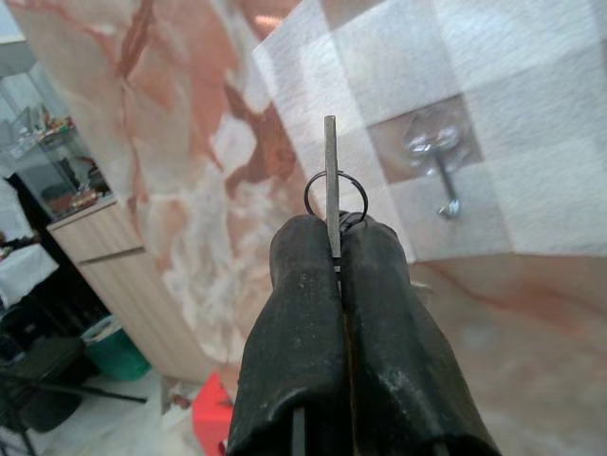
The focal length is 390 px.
> what is the distance from camera to the spot at [59, 45] minus the distance to the spot at [529, 355]
[metres]
0.06 m
> Between the spot at [242, 179] and the hook at pixel [438, 166], which is at greater depth?
The spot at [242, 179]
> What's the camera depth reading for the spot at [495, 381]? [metres]
0.17 m
> Has the spot at [549, 89] got more than 0.3 m of space between it and the camera?
No
